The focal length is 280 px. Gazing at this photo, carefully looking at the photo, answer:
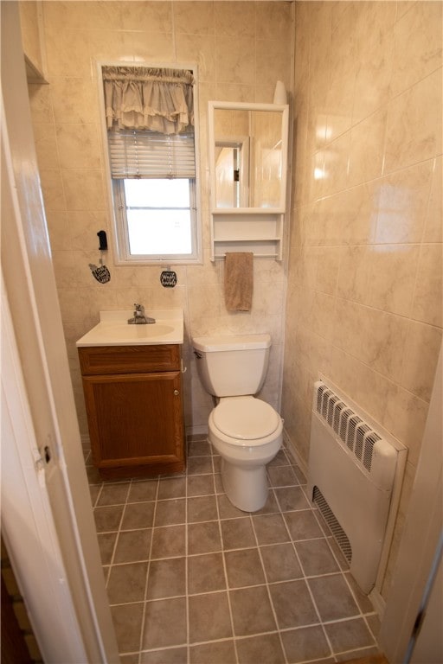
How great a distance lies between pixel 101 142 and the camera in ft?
5.20

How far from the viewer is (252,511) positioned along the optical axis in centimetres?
144

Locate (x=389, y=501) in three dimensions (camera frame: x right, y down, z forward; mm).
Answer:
(568, 574, 951)

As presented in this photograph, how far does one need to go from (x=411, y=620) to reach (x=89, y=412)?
1478 mm

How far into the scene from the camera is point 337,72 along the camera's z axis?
3.83ft

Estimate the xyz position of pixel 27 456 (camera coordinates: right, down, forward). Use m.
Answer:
(-0.30, 0.19, 0.43)

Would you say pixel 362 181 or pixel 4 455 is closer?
pixel 4 455

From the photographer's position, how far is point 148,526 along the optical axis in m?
1.38

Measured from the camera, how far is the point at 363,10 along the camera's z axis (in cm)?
99

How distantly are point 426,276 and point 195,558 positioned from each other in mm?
1400

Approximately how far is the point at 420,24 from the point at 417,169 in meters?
0.38

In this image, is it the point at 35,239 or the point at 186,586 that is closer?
the point at 35,239

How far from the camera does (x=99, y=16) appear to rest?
144 centimetres

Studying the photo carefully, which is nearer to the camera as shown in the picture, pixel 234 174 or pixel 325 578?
pixel 325 578

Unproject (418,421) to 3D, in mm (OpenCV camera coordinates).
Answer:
(589, 268, 843)

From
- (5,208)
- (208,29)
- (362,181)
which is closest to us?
(5,208)

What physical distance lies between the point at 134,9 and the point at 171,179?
792mm

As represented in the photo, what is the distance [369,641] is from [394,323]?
3.56 feet

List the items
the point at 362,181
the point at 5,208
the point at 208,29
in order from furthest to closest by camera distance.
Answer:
the point at 208,29 > the point at 362,181 > the point at 5,208

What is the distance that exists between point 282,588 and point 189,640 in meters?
0.38

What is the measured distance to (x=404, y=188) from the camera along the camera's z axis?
0.84m

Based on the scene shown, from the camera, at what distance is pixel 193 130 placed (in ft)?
5.43

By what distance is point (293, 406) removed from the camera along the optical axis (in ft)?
6.05
